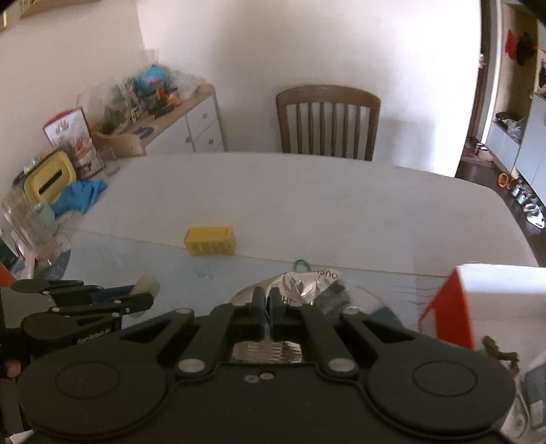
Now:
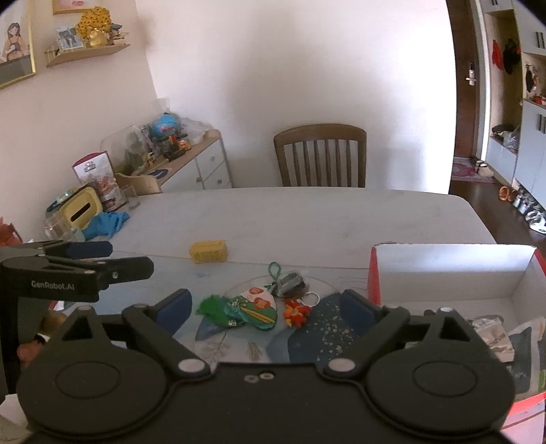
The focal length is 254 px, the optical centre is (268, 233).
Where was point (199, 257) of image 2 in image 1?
[198, 248]
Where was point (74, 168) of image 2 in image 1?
[45, 129]
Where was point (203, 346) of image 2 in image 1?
hidden
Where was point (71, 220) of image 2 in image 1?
[39, 193]
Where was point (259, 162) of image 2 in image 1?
[256, 121]
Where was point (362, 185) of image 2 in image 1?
[370, 157]
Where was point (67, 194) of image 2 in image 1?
[34, 161]
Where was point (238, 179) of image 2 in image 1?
[232, 138]
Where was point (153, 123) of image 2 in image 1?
[138, 75]
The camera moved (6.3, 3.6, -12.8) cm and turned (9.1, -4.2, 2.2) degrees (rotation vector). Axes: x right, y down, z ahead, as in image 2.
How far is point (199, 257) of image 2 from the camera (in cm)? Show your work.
Match in image 1: (198, 248)
Lens distortion: small
Without the rotation = (198, 248) rotated by (-9.1, 4.2, -2.2) degrees = (218, 291)
Parallax in y = 291 − 257 = 34 px
Pixels from centre = 291 − 233 = 58 px
Depth = (focal length × move down − pixels from centre × move ahead) / parallax = (254 × 3.6 − 58 × (-12.8)) / 34 = (914.4 − (-742.4)) / 34 = 1656.8 / 34 = 48.7 cm
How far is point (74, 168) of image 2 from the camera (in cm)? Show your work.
Match in image 1: (45, 129)
Lens distortion: too large to triangulate
Estimated depth ≈ 72.0 cm
